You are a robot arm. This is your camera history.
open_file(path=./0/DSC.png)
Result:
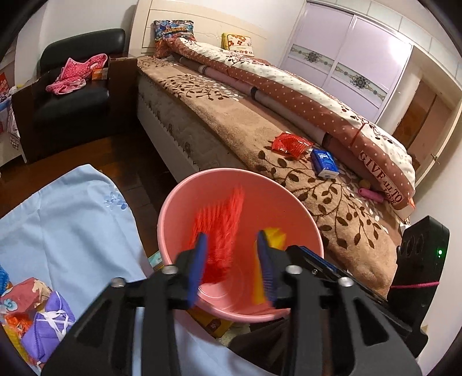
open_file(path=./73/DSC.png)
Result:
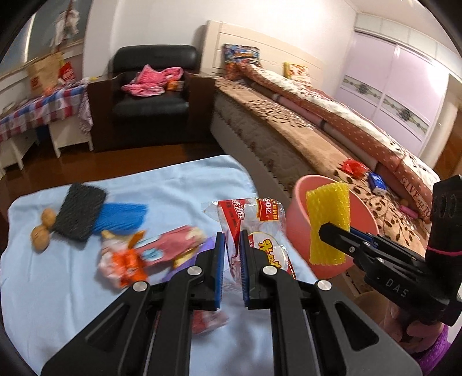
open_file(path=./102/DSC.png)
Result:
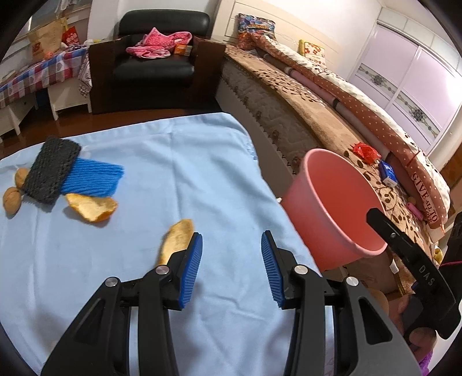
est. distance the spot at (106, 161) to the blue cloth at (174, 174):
10 cm
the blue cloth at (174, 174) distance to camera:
22 cm
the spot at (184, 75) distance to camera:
94 cm
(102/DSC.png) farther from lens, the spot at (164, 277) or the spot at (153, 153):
the spot at (153, 153)
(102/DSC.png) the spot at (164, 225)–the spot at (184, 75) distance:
111 cm
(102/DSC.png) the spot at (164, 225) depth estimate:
18 cm
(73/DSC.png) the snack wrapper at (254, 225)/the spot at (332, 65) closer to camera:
the snack wrapper at (254, 225)
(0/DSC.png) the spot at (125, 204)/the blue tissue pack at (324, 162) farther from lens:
the blue tissue pack at (324, 162)
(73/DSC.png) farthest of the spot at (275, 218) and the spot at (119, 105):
the spot at (119, 105)
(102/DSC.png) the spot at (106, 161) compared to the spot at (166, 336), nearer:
the spot at (166, 336)
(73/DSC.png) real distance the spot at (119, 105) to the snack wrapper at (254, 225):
124 cm
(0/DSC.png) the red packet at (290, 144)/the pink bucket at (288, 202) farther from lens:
the red packet
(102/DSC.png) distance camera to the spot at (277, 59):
91 cm
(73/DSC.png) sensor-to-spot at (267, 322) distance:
17 cm
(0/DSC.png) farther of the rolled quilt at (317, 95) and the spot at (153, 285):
the rolled quilt at (317, 95)
